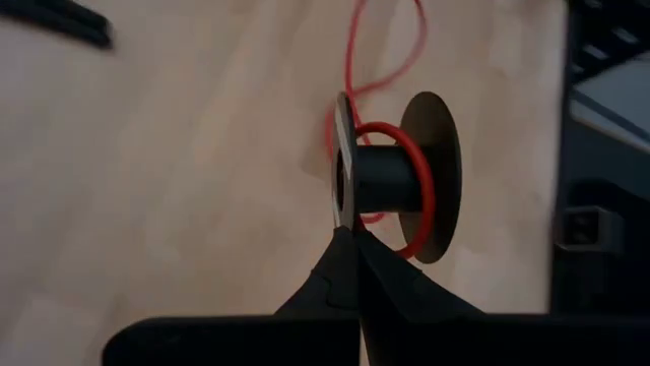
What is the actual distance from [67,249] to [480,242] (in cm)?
33.9

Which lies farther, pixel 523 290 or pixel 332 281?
pixel 523 290

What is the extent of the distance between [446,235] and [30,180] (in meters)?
0.26

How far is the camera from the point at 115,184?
228mm

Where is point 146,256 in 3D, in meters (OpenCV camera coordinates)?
(-0.124, 0.049, 0.225)

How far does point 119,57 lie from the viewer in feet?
0.81

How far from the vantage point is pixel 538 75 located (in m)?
0.41

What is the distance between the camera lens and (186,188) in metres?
0.24

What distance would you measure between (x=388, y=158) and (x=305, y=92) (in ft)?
0.63

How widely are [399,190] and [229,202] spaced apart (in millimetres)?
166

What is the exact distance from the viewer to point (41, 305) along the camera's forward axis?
7.89 inches

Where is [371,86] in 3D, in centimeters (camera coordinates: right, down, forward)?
(4.3, -9.6, 32.0)

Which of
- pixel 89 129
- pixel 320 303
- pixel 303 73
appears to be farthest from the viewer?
pixel 303 73

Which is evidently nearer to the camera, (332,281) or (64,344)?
(332,281)

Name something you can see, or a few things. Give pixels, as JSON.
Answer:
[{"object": "thin red cord", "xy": [428, 193]}]

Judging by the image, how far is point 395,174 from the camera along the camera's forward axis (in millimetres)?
119

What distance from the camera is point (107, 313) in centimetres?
21.0

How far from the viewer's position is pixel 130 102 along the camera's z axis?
244mm
